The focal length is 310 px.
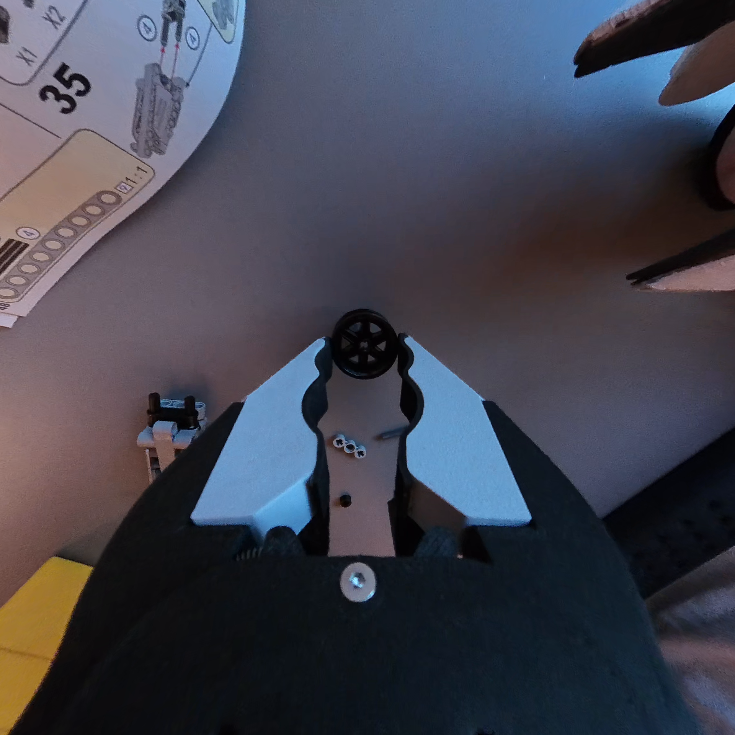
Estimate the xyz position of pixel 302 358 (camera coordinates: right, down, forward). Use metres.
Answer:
(-0.024, -0.003, 0.115)

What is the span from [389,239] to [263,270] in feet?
0.204

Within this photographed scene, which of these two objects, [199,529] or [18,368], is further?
[18,368]

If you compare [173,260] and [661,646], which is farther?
[661,646]

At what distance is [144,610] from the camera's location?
50 mm

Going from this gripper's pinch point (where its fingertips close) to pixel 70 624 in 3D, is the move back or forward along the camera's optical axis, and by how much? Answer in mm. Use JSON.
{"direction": "back", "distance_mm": 103}

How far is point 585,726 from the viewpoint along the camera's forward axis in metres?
0.037

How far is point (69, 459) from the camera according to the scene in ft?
0.565

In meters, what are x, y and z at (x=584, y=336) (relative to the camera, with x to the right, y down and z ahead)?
(0.129, -0.018, 0.184)

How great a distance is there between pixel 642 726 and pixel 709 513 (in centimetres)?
30.1

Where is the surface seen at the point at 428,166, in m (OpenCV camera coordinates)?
(0.028, -0.090, 0.139)

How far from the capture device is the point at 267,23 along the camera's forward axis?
0.114m

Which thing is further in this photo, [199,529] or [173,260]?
[173,260]

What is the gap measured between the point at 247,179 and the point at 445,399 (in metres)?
0.123

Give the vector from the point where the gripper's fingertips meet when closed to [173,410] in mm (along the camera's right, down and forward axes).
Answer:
(-97, 36, 2)

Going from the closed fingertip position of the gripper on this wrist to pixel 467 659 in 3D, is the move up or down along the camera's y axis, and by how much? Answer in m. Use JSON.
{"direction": "down", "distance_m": 0.054}

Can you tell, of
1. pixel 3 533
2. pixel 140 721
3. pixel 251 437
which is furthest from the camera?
pixel 3 533

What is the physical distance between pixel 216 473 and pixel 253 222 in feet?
0.369

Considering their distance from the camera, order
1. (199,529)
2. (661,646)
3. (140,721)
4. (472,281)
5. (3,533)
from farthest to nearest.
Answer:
(661,646)
(3,533)
(472,281)
(199,529)
(140,721)

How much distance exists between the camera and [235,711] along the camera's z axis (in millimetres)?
38

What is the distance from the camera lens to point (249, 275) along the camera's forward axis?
0.483ft

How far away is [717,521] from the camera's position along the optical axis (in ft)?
0.771

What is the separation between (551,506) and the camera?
6.5cm

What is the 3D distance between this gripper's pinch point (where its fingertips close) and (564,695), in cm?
12.9

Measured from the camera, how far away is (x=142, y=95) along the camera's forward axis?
94 mm

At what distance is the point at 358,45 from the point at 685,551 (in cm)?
39.5

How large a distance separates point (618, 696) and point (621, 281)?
194 millimetres
